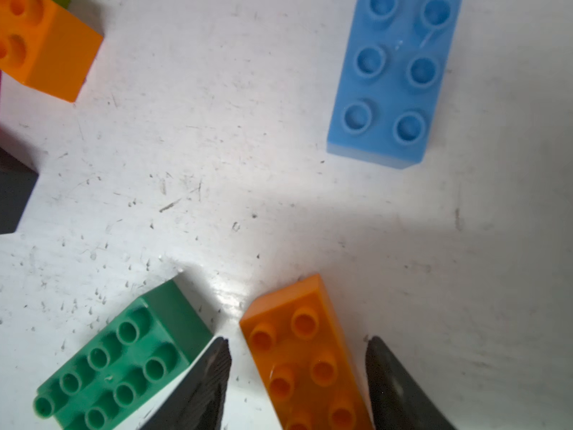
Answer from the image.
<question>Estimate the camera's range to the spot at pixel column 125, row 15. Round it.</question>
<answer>Estimated at 0.11 meters.</answer>
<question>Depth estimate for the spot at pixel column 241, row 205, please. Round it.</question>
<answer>Somewhere near 0.11 meters.</answer>
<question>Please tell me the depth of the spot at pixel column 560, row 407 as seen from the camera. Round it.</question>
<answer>Around 0.09 meters.</answer>
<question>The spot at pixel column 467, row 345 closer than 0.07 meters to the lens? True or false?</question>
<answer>False.</answer>
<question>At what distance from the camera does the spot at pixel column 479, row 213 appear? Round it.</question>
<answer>Roughly 0.09 meters.</answer>
